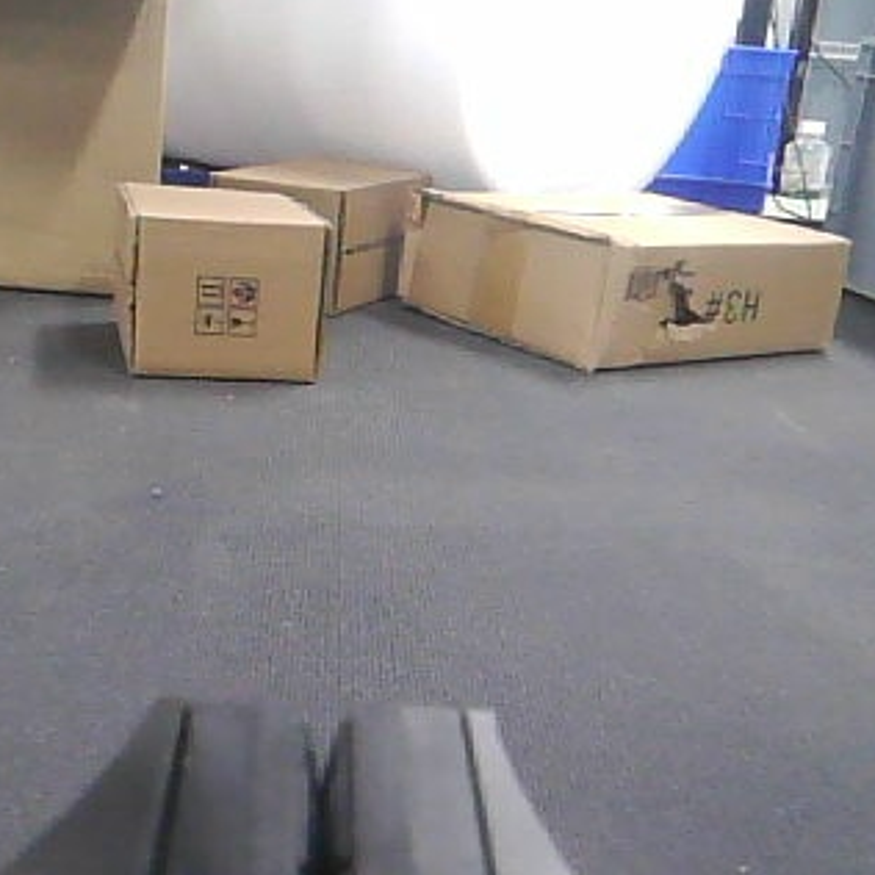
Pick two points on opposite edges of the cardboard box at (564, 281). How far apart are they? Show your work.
True span ≈ 31.2 cm
Edge pixels: (405, 279), (840, 285)
Span in pixels = √((840 − 405)² + (285 − 279)²) = 435 px
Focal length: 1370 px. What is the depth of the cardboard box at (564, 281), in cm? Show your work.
Distance from the camera = focal length × true span ÷ span in pixels = 1370 × 31.2 ÷ 435 = 98.3 cm
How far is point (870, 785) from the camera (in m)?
0.427
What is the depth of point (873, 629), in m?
0.542
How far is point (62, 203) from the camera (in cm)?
96.7
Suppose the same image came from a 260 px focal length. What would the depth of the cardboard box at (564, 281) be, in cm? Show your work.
Distance from the camera = focal length × true span ÷ span in pixels = 260 × 31.2 ÷ 435 = 18.6 cm
